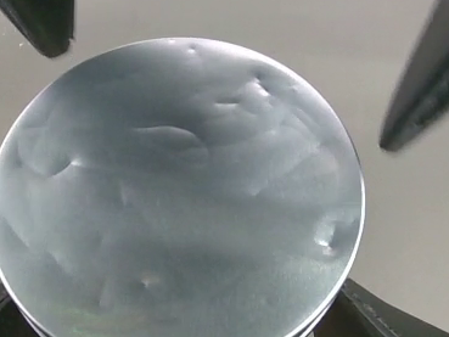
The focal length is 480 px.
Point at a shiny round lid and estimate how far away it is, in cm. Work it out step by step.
Location: (177, 197)
Edge pixels: (14, 297), (338, 121)
Size in the image = sqrt((338 - 14)^2 + (297 - 121)^2) = 369 px
Real size ≈ 8.0 cm
Depth = focal length * real size / size in the image = 480 * 8.0 / 369 = 10.4 cm
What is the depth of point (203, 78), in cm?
11.4
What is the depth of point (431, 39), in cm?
9.4
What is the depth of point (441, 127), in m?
0.220
